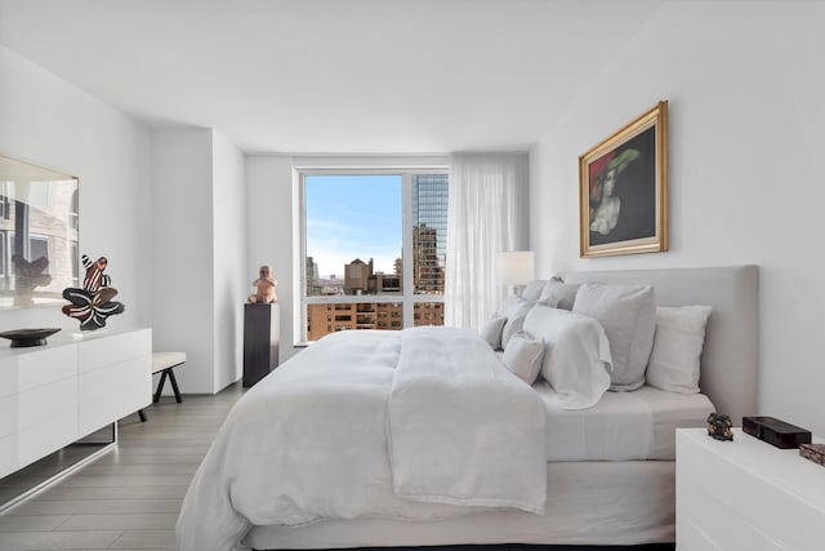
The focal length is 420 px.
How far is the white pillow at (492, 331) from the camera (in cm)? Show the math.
Edges: (500, 316), (494, 350)
Physical size ≈ 23.7 cm
Apparent size = sqrt((500 - 494)^2 + (350 - 316)^2) = 35 px
Depth = focal length * physical size / apparent size = 420 * 23.7 / 35 = 284.4 cm
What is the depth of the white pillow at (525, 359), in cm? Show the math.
Edges: (532, 336), (515, 375)
Physical size ≈ 19.4 cm
Apparent size = sqrt((532 - 515)^2 + (375 - 336)^2) = 43 px
Depth = focal length * physical size / apparent size = 420 * 19.4 / 43 = 189.5 cm
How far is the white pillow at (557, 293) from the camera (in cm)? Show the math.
Edges: (542, 289), (575, 298)
Physical size ≈ 21.0 cm
Apparent size = sqrt((575 - 542)^2 + (298 - 289)^2) = 34 px
Depth = focal length * physical size / apparent size = 420 * 21.0 / 34 = 259.4 cm
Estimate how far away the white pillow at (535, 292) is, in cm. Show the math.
Edges: (538, 279), (528, 301)
Physical size ≈ 18.6 cm
Apparent size = sqrt((538 - 528)^2 + (301 - 279)^2) = 24 px
Depth = focal length * physical size / apparent size = 420 * 18.6 / 24 = 325.5 cm
